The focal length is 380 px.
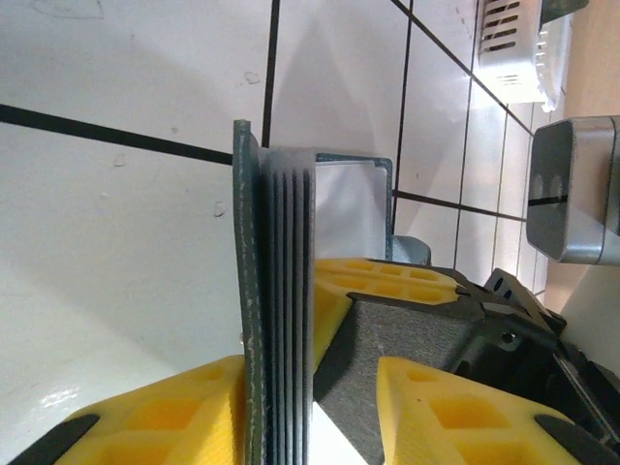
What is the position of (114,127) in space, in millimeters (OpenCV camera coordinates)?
(-52, -29, 102)

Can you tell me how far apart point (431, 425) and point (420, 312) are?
0.05 m

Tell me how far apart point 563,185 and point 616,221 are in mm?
15

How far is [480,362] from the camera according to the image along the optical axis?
0.357 feet

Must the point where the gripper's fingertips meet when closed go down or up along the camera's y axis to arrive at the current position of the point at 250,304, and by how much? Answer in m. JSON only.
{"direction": "up", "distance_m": 0.019}

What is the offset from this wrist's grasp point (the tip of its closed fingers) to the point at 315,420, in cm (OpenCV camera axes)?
(0.2, 5.3, 8.5)

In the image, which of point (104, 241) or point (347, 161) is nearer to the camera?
point (104, 241)

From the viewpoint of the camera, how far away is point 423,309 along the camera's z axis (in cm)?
10.9

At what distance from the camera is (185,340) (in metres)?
0.12

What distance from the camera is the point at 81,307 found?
0.327ft

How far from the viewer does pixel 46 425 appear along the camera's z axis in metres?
0.10

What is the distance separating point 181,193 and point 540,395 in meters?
0.12

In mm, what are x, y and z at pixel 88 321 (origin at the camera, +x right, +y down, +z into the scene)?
(-58, 23, 101)

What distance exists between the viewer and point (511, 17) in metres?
0.28

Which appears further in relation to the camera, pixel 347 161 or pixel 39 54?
pixel 347 161

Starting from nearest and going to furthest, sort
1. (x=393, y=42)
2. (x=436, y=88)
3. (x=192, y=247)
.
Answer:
(x=192, y=247)
(x=393, y=42)
(x=436, y=88)

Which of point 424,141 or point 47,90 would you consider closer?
point 47,90

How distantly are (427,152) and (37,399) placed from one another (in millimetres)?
226

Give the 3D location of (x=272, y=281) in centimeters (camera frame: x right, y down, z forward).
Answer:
(-0.8, 1.0, 8.5)

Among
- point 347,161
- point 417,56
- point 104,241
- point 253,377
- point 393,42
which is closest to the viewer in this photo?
point 253,377

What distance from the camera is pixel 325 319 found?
117 millimetres

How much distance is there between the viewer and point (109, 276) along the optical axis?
0.10 m

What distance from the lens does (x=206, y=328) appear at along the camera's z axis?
0.422 feet

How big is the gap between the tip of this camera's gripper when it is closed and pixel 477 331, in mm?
47

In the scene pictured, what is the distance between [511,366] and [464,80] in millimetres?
233

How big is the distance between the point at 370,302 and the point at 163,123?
8.0 centimetres

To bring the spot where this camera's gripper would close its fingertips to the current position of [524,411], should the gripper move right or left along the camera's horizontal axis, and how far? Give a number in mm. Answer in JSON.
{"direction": "right", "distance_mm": 36}
